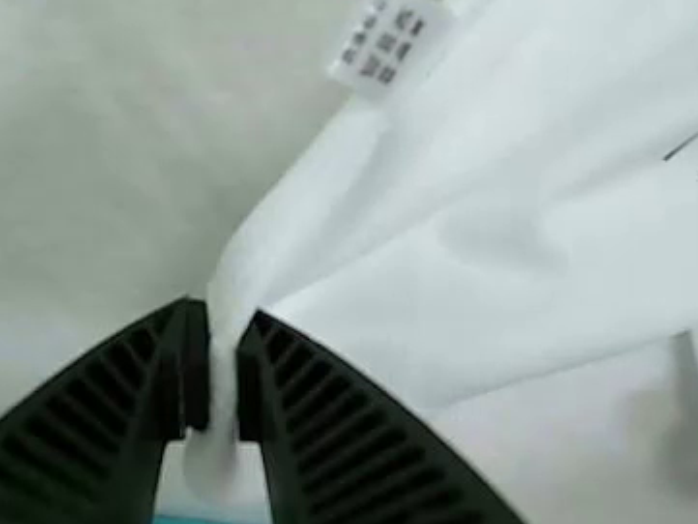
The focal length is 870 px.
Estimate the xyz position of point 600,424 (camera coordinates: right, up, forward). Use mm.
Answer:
(59, -38, 216)

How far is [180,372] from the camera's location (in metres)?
0.122

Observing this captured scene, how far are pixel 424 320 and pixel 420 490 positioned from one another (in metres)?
0.084

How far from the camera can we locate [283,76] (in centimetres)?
16.2

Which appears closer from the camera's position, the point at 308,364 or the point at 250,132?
the point at 308,364

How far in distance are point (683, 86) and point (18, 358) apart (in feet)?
0.470

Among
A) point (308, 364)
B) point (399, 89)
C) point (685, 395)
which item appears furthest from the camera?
point (685, 395)

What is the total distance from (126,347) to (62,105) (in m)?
0.061

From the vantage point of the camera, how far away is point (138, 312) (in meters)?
0.183

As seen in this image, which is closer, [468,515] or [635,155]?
[468,515]

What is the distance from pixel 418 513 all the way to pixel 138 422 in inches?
1.37

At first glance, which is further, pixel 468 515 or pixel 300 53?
pixel 300 53

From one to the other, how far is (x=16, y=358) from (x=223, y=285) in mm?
66

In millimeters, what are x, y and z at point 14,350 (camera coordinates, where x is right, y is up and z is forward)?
(-72, -19, 183)

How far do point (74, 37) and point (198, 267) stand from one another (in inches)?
2.10

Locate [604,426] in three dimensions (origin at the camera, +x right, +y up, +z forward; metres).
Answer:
(0.060, -0.039, 0.217)

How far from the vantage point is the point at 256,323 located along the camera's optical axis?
0.134 m

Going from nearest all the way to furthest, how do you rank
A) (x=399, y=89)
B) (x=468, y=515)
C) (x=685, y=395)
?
(x=468, y=515) < (x=399, y=89) < (x=685, y=395)

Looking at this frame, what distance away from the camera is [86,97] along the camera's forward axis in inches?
6.21

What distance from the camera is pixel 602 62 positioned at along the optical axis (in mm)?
159

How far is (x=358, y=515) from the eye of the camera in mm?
93

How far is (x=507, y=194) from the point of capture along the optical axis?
16.8cm

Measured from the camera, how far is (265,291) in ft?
0.490
